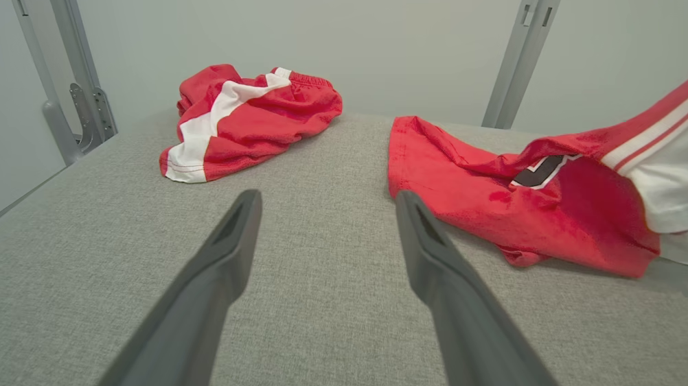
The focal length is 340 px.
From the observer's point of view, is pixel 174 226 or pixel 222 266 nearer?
pixel 222 266

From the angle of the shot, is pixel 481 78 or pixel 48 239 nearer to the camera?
pixel 48 239

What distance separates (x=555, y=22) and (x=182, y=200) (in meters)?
0.710

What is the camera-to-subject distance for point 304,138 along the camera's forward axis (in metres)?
0.381

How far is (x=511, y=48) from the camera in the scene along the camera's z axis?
668 mm

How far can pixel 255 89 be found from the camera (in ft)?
1.205

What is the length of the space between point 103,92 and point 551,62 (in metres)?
0.986

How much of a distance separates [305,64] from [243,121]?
15.99 inches

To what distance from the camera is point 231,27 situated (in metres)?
0.653

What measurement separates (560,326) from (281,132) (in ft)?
0.900

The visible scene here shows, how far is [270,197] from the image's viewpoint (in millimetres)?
288

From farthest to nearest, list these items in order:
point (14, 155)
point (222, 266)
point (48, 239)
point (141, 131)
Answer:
point (14, 155) → point (141, 131) → point (48, 239) → point (222, 266)

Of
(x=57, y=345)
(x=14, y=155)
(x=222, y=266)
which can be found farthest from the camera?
(x=14, y=155)

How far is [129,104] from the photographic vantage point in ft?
2.512

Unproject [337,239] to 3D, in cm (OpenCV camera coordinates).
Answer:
(-0.5, 3.5, 25.7)

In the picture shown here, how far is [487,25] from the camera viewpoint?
2.120 ft

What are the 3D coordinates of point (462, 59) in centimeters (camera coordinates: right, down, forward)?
(23.8, -27.1, 68.7)

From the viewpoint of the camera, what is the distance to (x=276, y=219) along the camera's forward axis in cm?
26.8

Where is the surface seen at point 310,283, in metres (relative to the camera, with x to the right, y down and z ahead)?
(-0.022, 0.060, 0.225)

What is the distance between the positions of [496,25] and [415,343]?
652mm

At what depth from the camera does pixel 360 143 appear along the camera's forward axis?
380 mm

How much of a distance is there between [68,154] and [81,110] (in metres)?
0.117

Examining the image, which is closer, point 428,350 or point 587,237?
point 428,350
